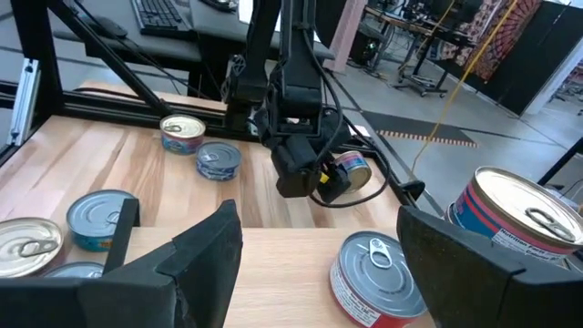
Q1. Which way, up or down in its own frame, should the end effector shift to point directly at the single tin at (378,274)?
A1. down

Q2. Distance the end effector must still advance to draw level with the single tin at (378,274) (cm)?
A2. about 11.1 cm

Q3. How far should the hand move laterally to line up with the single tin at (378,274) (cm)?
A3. right 6.2 cm

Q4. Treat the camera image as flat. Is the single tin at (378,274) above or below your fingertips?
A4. below

